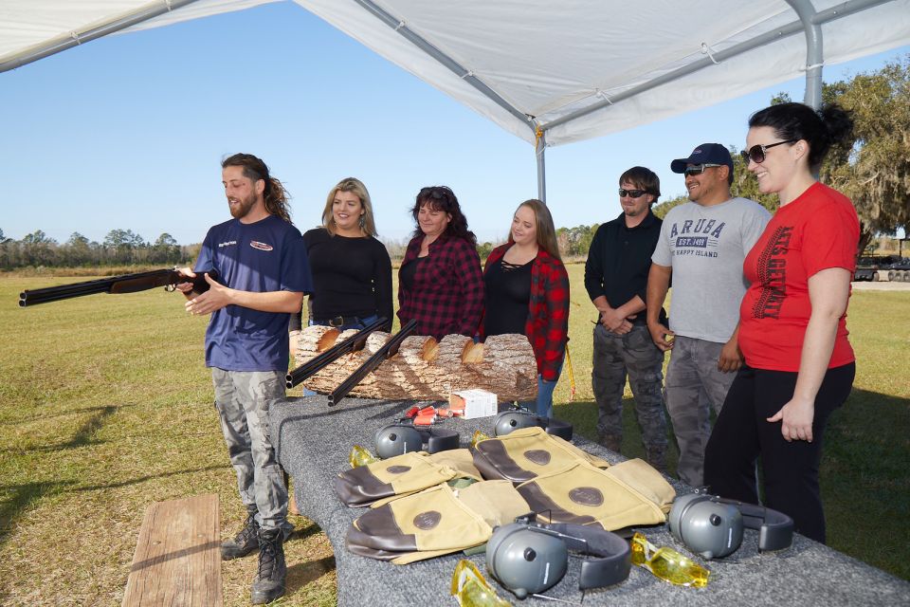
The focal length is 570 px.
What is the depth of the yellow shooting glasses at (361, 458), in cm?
214.1
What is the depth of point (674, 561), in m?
1.360
